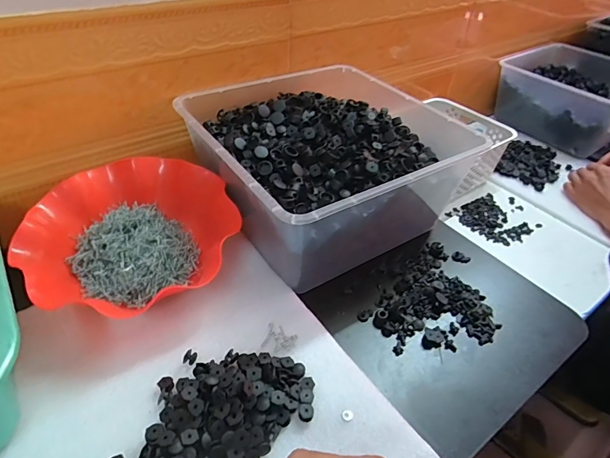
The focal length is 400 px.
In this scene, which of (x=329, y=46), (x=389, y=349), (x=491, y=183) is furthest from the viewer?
(x=491, y=183)

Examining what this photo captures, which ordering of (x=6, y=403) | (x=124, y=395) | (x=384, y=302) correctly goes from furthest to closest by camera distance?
1. (x=384, y=302)
2. (x=124, y=395)
3. (x=6, y=403)

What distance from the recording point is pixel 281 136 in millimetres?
489

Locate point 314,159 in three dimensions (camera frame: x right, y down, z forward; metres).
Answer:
(0.011, -0.080, 0.464)

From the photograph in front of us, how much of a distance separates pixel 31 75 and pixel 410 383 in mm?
507

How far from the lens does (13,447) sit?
32.9cm

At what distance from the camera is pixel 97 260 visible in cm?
45.2

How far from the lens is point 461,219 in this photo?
30.18 inches

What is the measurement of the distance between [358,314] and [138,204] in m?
0.311

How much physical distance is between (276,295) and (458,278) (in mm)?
230

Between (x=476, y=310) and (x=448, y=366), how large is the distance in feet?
0.270

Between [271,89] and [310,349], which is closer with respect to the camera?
[310,349]

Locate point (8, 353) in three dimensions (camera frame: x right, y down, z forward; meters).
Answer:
(-0.209, 0.087, 0.281)

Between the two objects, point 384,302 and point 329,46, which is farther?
point 329,46

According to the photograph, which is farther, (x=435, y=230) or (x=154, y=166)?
(x=435, y=230)

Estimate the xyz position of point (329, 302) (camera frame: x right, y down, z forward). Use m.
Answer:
(0.028, 0.084, 0.461)

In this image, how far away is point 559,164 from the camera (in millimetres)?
938

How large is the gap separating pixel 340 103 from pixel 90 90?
311mm

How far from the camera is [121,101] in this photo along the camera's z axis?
497 mm

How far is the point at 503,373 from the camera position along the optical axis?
409 millimetres

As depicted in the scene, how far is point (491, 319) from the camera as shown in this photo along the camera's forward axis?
45.4 centimetres

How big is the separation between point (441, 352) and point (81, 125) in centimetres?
49.2

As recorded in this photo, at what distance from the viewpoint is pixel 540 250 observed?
2.382ft
